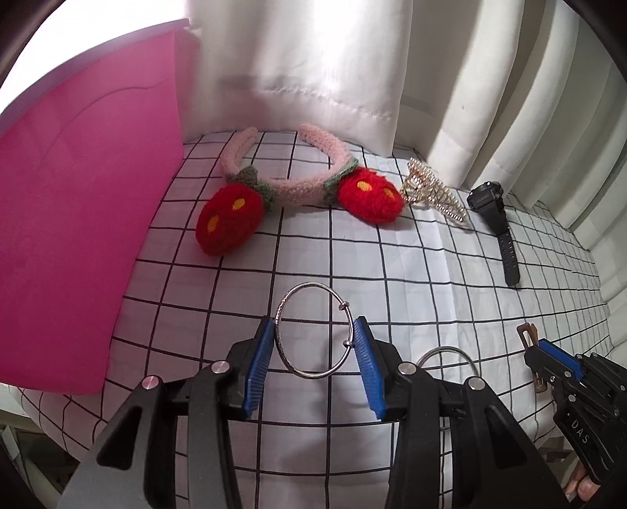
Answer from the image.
Q: Camera-to-point at (418, 173) range?
A. 52.4 cm
B. 15.2 cm
C. 34.7 cm
D. 22.9 cm
A: D
Q: Which is nearer to the camera, would you say: the point at (299, 99) or the point at (382, 263)?
A. the point at (382, 263)
B. the point at (299, 99)
A: A
Q: What's the depth of the point at (330, 431) in this frame?
A. 26.0 cm
B. 13.6 cm
C. 7.2 cm
A: B
Q: nearer the camera? the point at (321, 104) or the point at (409, 140)
A. the point at (321, 104)
B. the point at (409, 140)
A: A
Q: The point at (382, 263) and the point at (435, 224): distance?
A. 4.9 cm
B. 9.5 cm
C. 2.5 cm
A: B
Q: Depth estimate for the point at (435, 224), please.
A. 24.7 cm
B. 11.5 cm
C. 53.3 cm
A: A
